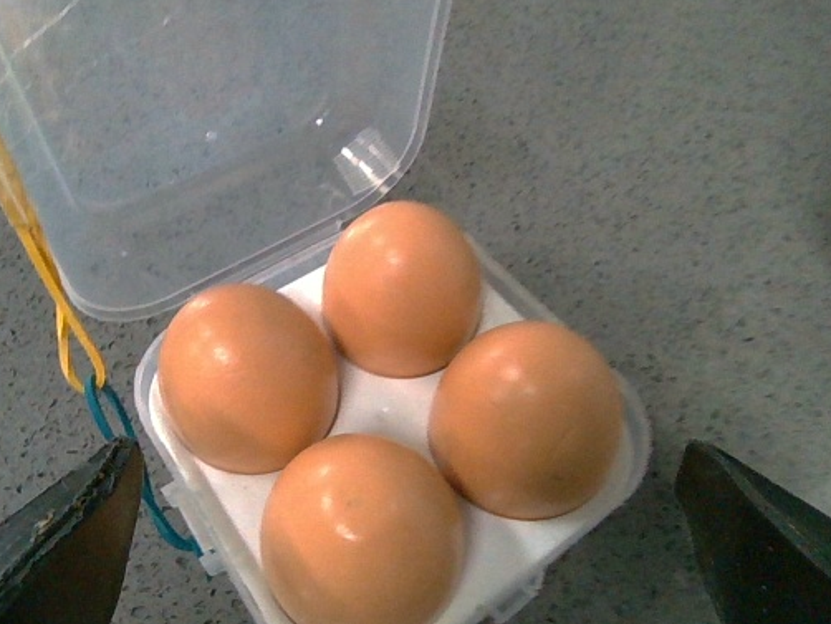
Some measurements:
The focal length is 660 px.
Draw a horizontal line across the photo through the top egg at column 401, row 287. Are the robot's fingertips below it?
yes
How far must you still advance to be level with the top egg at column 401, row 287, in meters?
0.064 meters
